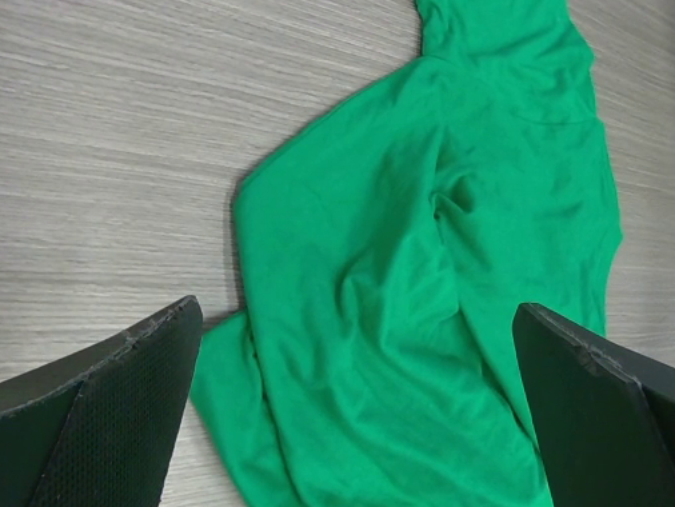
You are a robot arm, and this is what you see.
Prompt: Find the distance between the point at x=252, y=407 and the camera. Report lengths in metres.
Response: 0.306

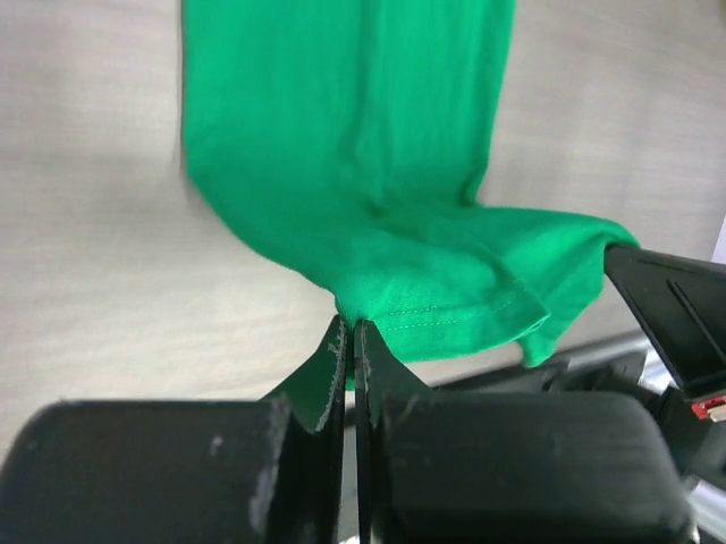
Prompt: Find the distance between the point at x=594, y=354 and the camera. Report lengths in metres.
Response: 0.481

